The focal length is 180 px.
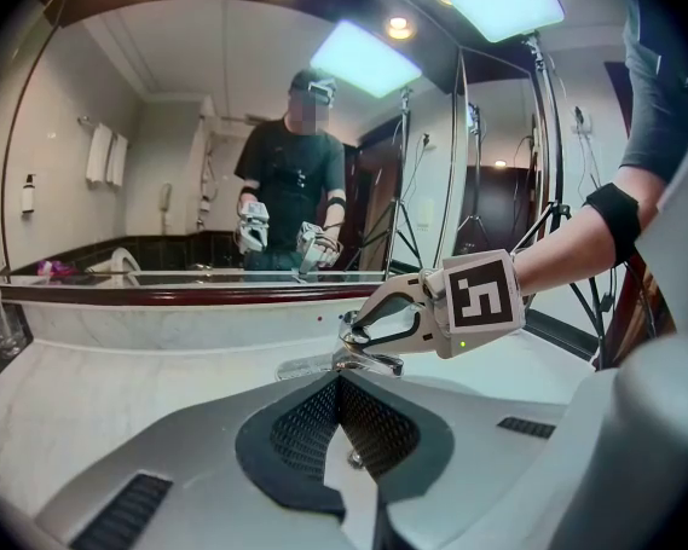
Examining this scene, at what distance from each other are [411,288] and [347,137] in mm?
1944

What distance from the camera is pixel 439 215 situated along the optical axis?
2.987 feet

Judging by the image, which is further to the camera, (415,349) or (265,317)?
(265,317)

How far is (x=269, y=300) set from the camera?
1.066 ft

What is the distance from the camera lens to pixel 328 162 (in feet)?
2.799

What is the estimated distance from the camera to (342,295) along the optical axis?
0.401m

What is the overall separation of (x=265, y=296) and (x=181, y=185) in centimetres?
163.7

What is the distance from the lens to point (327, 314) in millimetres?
401

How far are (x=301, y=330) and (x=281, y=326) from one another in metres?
0.047

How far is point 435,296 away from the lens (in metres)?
0.171

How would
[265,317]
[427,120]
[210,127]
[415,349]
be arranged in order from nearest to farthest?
[415,349]
[265,317]
[427,120]
[210,127]

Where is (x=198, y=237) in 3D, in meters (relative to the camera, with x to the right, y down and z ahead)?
(-1.514, -0.400, 1.577)

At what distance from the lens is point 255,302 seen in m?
0.313

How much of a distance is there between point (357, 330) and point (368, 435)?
0.613 ft

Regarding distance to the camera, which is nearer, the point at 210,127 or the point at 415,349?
the point at 415,349

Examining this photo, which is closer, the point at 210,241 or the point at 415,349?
the point at 415,349

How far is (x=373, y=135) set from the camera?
1.481 metres

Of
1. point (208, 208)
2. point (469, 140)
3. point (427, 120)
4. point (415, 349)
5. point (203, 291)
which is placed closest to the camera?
point (415, 349)

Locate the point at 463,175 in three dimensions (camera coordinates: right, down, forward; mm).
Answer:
(598, -494, 756)

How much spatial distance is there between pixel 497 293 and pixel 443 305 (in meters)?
0.058

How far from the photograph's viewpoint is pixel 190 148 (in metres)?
1.051

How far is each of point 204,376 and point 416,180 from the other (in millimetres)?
1262

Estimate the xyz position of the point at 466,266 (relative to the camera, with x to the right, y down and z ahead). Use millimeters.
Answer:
(109, -8, 147)
